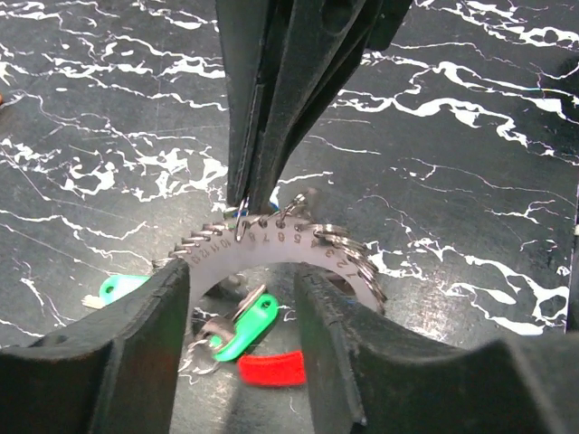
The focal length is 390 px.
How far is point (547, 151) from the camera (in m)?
0.273
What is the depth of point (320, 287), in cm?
10.9
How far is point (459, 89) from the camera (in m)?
0.306
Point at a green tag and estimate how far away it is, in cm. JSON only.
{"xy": [260, 316], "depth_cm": 22.5}
